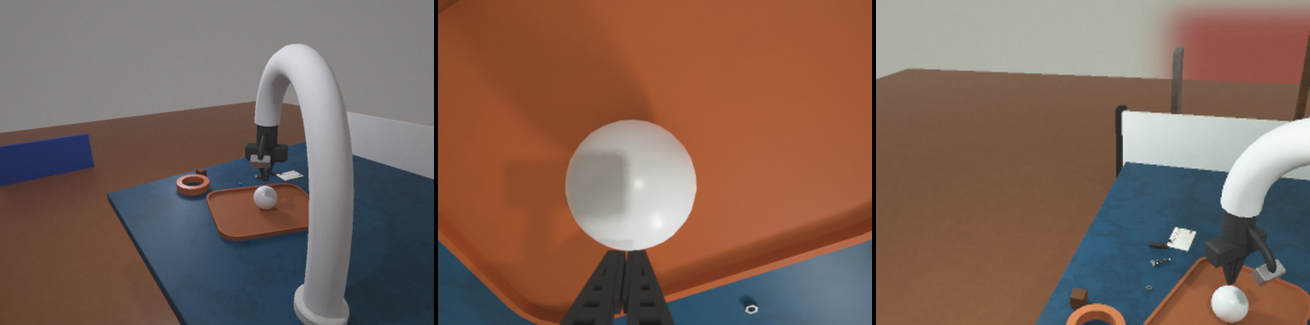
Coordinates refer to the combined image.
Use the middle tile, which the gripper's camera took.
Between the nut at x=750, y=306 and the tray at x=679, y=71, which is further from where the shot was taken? The nut
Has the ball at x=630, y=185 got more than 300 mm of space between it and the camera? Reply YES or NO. NO
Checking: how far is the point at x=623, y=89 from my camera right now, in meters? About 0.162 m
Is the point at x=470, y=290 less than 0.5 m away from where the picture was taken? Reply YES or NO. YES
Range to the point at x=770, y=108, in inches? About 6.5 in
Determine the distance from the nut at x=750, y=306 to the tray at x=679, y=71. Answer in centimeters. About 20.4 cm
